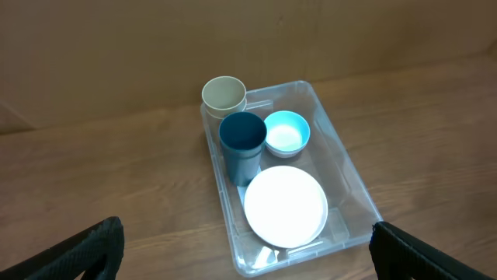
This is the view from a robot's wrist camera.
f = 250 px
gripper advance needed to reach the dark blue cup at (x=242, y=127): 40 cm
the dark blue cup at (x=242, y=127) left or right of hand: Left
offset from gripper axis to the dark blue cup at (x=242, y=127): Left by 1 cm / down by 13 cm
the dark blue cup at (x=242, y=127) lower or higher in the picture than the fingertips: Higher
